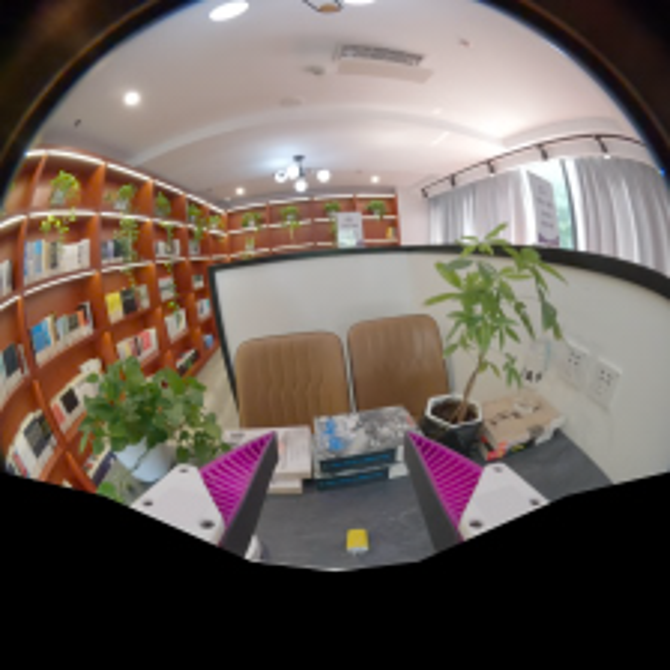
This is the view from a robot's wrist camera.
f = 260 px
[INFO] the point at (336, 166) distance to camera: 284 centimetres
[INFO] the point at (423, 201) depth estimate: 426 centimetres
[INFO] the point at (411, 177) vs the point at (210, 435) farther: the point at (411, 177)
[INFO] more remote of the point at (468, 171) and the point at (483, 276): the point at (468, 171)
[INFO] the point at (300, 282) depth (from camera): 145 centimetres
